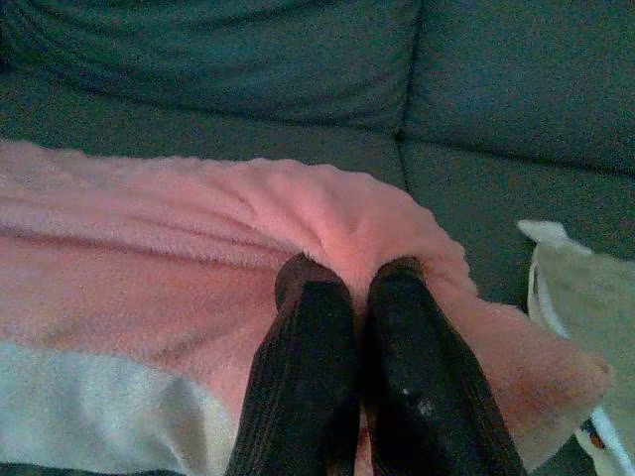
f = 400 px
Give me the depth of pixel [408, 58]. Measure in mm.
Roughly 458mm
How far does pixel [622, 194] sit from pixel [205, 205]? Measure in mm.
Roughly 488mm
Report the depth value at pixel [604, 90]. Measure in mm.
Roughly 429mm
How far off is pixel [622, 194] from whoever took this picture? Measure in mm.
Roughly 435mm
Report the point-to-point distance between pixel [408, 58] and pixel [115, 270]. Measure in mm.
Roughly 438mm
what's the real distance pixel [299, 207] to pixel [509, 43]
Measure in mm.
Roughly 441mm
What distance separates pixel [299, 207] from the camera? Measure in mm.
Roughly 103mm
